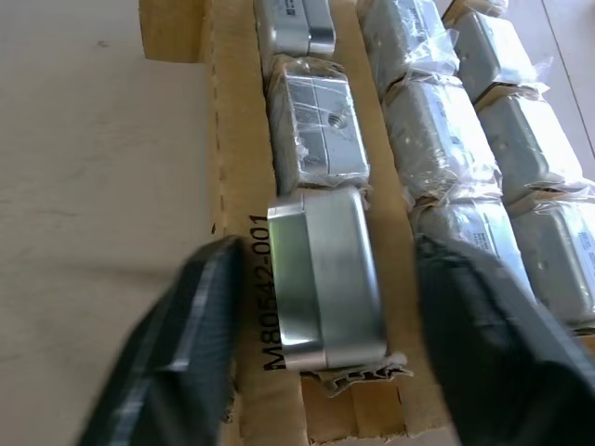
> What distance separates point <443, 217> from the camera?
Estimated at 114mm.
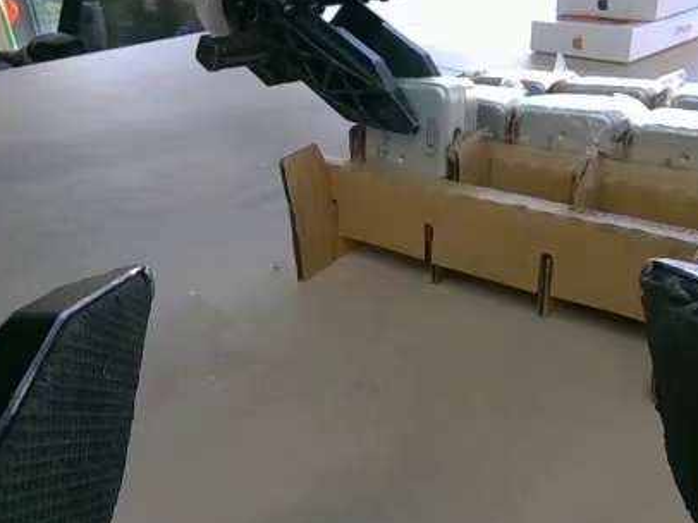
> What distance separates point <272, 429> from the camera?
Estimated at 196mm.
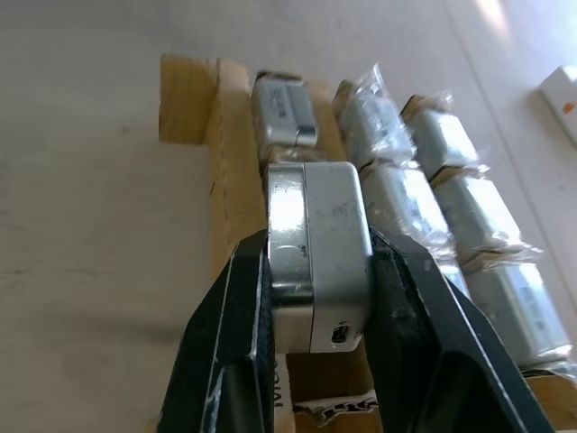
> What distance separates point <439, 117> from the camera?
Estimated at 193mm.
